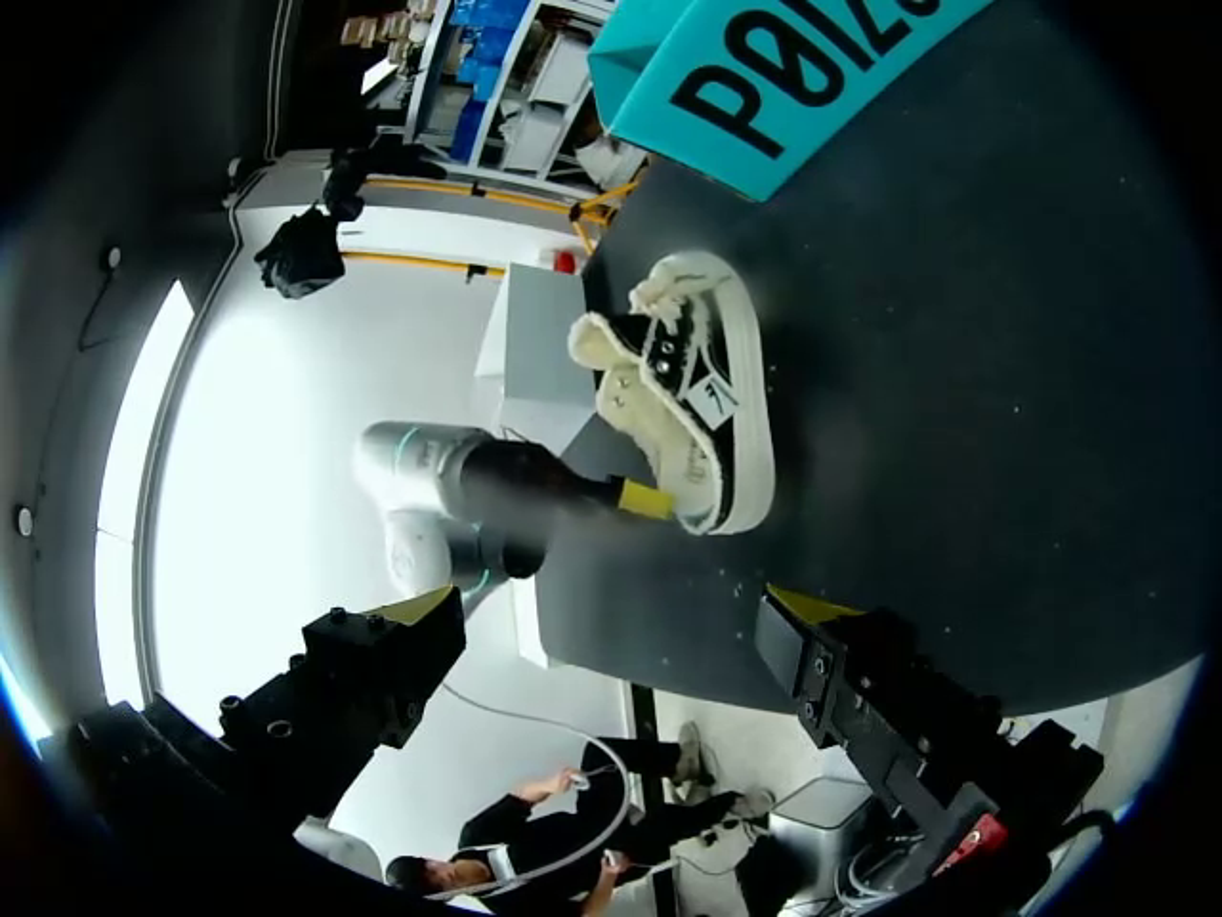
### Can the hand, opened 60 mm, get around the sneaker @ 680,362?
No

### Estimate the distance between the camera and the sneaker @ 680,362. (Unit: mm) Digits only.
286

